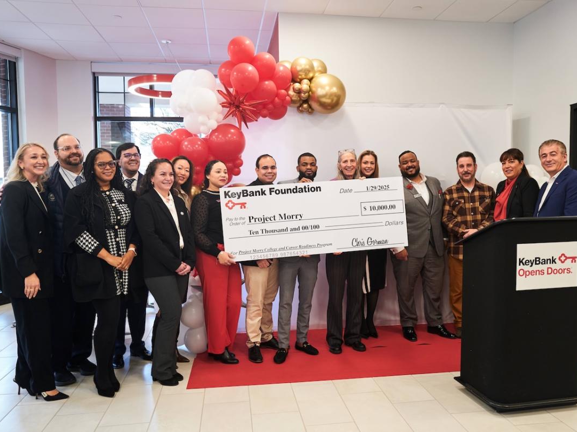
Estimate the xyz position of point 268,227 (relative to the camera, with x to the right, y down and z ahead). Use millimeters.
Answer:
(-156, 90, 3498)

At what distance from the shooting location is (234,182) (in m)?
4.55

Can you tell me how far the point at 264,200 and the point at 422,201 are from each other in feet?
5.04

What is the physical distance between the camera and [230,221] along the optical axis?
342cm

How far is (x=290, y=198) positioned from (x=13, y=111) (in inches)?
203

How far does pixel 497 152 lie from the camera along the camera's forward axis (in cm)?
468

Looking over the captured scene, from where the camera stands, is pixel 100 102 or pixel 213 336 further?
pixel 100 102

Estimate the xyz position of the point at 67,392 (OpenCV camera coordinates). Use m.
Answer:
(-1.54, 1.23, 3.10)

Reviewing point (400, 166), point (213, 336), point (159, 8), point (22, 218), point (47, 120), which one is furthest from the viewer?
point (47, 120)

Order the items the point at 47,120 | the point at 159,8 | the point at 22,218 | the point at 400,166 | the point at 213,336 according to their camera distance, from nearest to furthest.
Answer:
the point at 22,218
the point at 213,336
the point at 400,166
the point at 159,8
the point at 47,120

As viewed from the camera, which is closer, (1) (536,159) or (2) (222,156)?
(2) (222,156)

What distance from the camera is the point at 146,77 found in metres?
6.03

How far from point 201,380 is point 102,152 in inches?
69.4

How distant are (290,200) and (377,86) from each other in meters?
2.17

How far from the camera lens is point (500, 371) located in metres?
2.57

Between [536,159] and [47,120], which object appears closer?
[536,159]

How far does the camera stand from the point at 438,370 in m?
3.34

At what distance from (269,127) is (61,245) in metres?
2.20

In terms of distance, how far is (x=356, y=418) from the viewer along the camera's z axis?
263cm

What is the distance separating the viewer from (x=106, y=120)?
25.2 feet

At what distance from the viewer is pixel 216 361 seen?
3616mm

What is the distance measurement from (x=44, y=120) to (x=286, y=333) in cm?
564

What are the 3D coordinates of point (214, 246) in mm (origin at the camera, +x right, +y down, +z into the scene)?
(-568, 232, 3381)
